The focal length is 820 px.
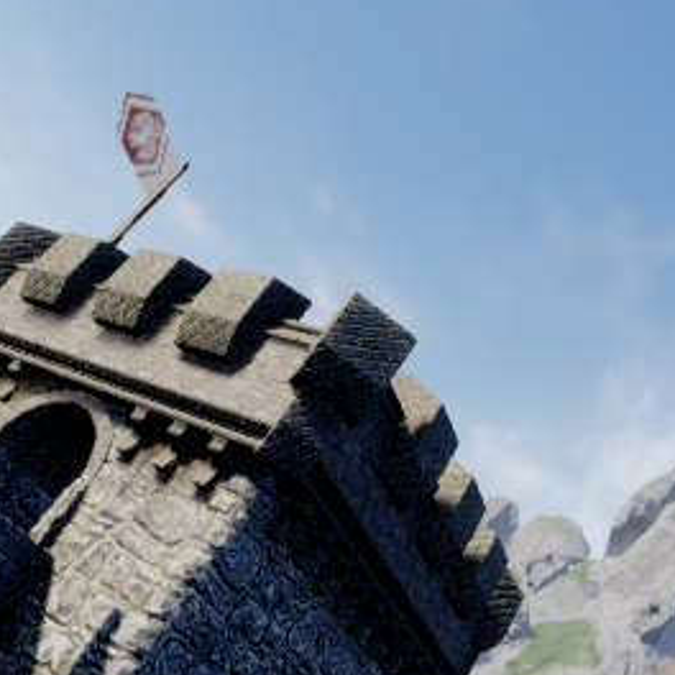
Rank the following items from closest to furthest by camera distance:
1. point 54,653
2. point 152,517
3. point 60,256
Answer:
point 54,653 → point 152,517 → point 60,256

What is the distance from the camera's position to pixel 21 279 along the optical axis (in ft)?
63.0

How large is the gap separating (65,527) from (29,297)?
6.07 metres

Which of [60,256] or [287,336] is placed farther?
[60,256]

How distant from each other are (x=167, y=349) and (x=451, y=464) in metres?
6.45

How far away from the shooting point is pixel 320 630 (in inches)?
605

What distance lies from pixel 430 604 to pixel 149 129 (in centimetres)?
1329

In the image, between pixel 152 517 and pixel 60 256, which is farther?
pixel 60 256

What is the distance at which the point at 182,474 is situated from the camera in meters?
13.9

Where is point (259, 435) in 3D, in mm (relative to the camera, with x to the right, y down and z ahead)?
(-1273, 1665, 13396)

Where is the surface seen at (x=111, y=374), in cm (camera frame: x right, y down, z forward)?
(-430, 77, 1569)

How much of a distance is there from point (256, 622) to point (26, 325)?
8409 mm

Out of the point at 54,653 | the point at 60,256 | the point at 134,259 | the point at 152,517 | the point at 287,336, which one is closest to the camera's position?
the point at 54,653

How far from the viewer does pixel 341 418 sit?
13.5 meters

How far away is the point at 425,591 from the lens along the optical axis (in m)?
17.5

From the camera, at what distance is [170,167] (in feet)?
71.8

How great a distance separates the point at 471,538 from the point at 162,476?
7.15 m

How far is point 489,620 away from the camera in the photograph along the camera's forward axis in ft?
66.6

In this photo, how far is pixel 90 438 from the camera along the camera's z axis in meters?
17.2

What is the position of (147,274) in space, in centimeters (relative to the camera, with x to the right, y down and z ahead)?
(-380, -119, 1657)

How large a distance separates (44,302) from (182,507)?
21.8 ft

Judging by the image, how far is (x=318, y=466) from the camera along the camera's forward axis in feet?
43.9

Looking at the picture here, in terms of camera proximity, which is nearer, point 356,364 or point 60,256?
point 356,364
